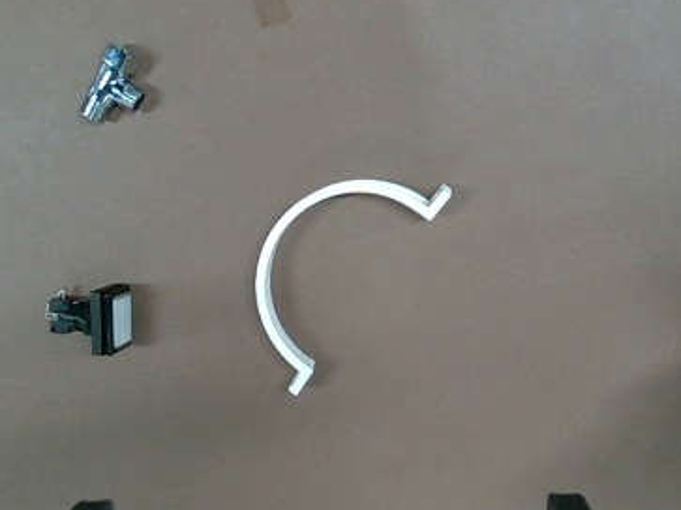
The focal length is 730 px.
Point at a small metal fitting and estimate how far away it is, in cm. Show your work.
Position in the image: (109, 89)
Opposite edges: (94, 79), (143, 99)
Apparent size = √((143 - 94)² + (99 - 79)²) = 53 px
Real size ≈ 3.8 cm
Depth = focal length · real size / apparent size = 730 · 3.8 / 53 = 52.3 cm
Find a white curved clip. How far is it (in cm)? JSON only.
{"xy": [426, 209], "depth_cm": 54.0}
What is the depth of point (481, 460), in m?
0.584
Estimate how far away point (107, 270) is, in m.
0.566
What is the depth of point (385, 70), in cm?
54.3
